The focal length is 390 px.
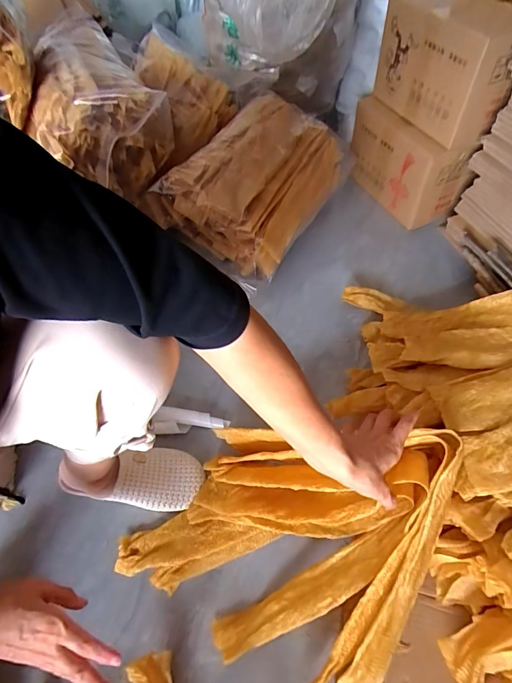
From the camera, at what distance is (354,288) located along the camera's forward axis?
818mm

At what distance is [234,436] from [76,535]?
306 mm

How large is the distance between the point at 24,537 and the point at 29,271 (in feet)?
1.964

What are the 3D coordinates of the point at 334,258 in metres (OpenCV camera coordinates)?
(0.186, -0.196, 0.927)

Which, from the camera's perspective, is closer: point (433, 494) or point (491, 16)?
point (433, 494)

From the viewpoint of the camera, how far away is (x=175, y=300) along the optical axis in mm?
278

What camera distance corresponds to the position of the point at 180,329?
299 millimetres

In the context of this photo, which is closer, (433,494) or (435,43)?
(433,494)

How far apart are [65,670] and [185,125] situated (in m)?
1.019

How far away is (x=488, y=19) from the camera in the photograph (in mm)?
677

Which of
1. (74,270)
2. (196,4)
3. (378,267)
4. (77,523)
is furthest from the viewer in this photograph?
(196,4)

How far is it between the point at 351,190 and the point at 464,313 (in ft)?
1.554

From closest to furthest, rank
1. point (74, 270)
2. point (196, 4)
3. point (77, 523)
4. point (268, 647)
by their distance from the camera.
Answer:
1. point (74, 270)
2. point (268, 647)
3. point (77, 523)
4. point (196, 4)

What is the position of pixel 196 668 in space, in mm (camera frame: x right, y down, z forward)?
(-79, 435, 518)

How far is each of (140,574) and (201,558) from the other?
108 millimetres

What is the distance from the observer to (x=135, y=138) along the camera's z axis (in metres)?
0.775

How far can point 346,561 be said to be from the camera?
0.517 meters

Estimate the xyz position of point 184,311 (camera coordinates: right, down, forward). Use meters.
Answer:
(-0.053, -0.022, 0.288)

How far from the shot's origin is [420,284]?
2.811 feet

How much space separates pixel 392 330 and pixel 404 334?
24 millimetres

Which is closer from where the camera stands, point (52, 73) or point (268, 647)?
point (268, 647)

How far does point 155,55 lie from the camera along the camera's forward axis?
3.054ft

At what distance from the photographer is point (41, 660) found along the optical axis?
40.1 centimetres
